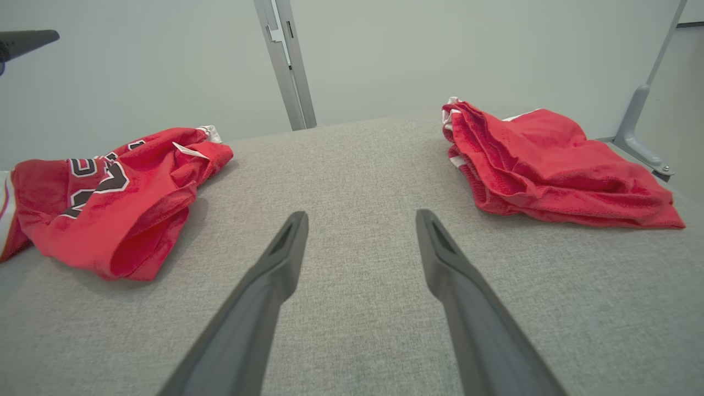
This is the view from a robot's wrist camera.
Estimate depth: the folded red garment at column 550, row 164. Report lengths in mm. 220 millimeters
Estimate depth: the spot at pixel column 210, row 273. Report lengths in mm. 217 millimeters
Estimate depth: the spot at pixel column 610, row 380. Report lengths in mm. 136 millimeters
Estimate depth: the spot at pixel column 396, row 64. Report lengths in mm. 695 millimeters
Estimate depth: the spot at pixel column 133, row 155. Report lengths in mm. 308 millimeters
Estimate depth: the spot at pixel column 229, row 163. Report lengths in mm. 367 millimeters
